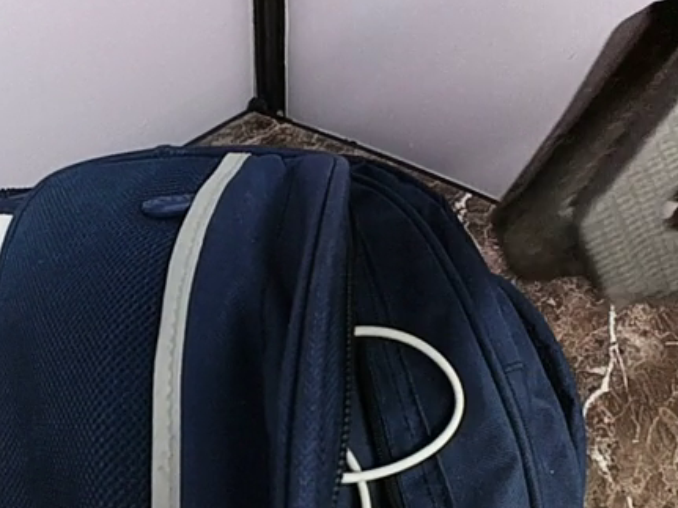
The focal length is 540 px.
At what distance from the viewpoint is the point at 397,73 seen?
619mm

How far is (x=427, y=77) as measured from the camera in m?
0.598

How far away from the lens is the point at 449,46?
561 mm

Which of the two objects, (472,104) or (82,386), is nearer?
(82,386)

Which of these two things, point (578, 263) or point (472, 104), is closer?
point (578, 263)

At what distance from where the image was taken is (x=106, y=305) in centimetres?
16.3

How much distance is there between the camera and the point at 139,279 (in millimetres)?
165

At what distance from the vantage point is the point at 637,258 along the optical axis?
72 millimetres

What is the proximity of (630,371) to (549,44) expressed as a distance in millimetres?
322

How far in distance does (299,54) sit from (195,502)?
0.647 meters

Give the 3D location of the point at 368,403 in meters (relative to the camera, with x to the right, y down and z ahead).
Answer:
(0.011, 0.054, 0.191)

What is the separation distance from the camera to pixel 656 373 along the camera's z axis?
388mm

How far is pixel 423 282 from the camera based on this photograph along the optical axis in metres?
0.224

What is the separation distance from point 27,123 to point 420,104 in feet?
1.411

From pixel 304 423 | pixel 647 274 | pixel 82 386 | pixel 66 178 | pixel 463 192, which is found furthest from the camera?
pixel 463 192

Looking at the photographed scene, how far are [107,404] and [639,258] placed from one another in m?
0.142

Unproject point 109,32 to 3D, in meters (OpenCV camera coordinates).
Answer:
(-0.223, -0.227, 0.476)

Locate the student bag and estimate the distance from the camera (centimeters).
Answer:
(82,393), 14.9 centimeters
